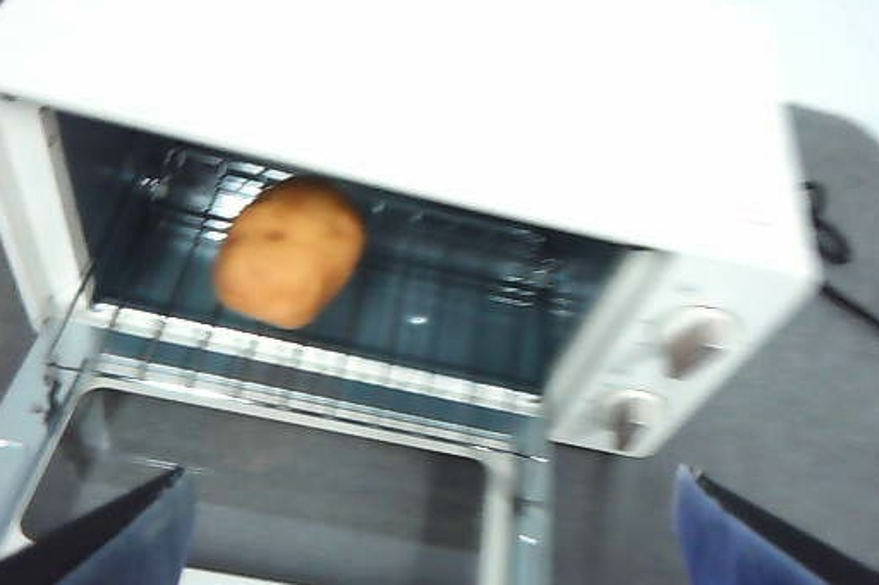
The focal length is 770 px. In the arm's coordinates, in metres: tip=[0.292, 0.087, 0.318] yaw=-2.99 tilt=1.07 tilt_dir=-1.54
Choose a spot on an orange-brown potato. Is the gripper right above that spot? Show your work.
Orange-brown potato: pixel (289, 251)
Spot straight below the gripper: below the picture
Gap right in the picture ≈ -0.041 m
Gap up in the picture ≈ 0.206 m
Picture right, in the arm's axes = (cos(yaw), sin(yaw)) = (cos(-2.99), sin(-2.99)) = (-0.989, -0.151)
Picture up, in the arm's axes = (-sin(yaw), cos(yaw)) = (0.151, -0.989)
Move = gap right × picture right + gap up × picture up = -0.041 × (-0.989, -0.151) + 0.206 × (0.151, -0.989) = (0.072, -0.198) m
Goal = tip + move = (0.292, 0.087) + (0.072, -0.198) = (0.364, -0.111) m
Length of the move = √(0.072² + (-0.198)²) = 0.211 m
Lined up (within 0.02 m)? 0.211 ≥ 0.02, so no
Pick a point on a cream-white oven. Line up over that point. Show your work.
Cream-white oven: pixel (402, 66)
Spot straight below the gripper: below the picture
Gap right in the picture ≈ -0.005 m
Gap up in the picture ≈ 0.262 m
Picture right, in the arm's axes = (cos(yaw), sin(yaw)) = (cos(-2.99), sin(-2.99)) = (-0.989, -0.151)
Picture up, in the arm's axes = (-sin(yaw), cos(yaw)) = (0.151, -0.989)
Move = gap right × picture right + gap up × picture up = -0.005 × (-0.989, -0.151) + 0.262 × (0.151, -0.989) = (0.045, -0.258) m
Goal = tip + move = (0.292, 0.087) + (0.045, -0.258) = (0.337, -0.171) m
Length of the move = √(0.045² + (-0.258)²) = 0.262 m
Lined up before the move (within 0.02 m)? 0.262 ≥ 0.02, so no
